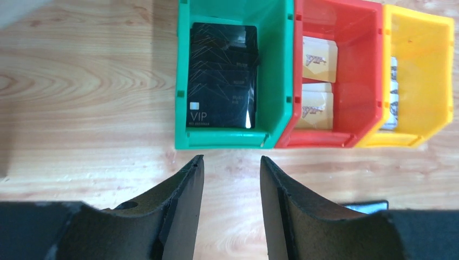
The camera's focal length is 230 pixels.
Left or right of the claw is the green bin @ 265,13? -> right
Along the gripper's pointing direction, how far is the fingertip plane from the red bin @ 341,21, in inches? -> about 8.8 inches
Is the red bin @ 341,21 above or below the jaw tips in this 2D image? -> above
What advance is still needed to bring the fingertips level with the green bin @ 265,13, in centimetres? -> about 20.9 centimetres
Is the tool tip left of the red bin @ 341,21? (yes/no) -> yes
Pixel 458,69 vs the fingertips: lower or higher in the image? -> higher
